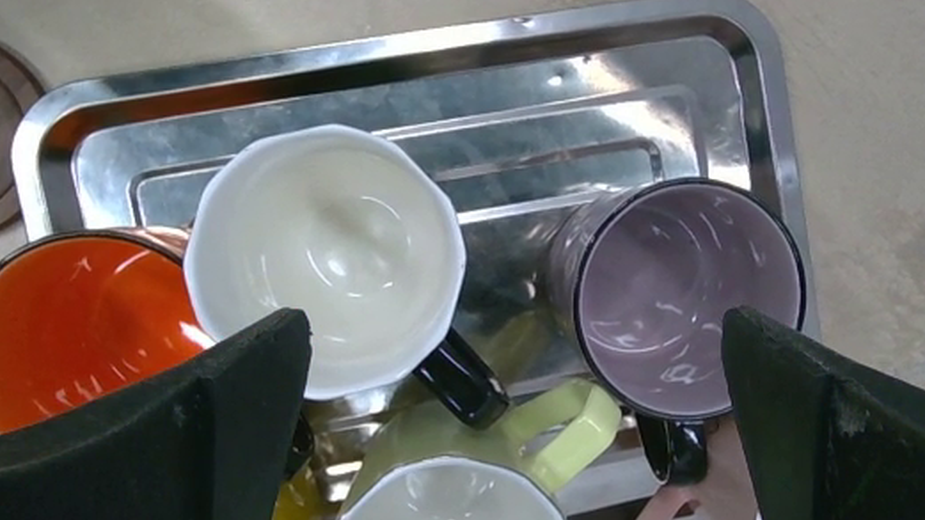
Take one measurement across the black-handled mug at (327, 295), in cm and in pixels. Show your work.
Physical span ≈ 8.1 cm
Opposite edges: (204, 329), (466, 257)
Span in the image = √((466 - 204)² + (329 - 257)²) = 272 px
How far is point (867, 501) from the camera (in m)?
0.088
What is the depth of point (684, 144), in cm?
34.2
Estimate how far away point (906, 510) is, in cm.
7.9
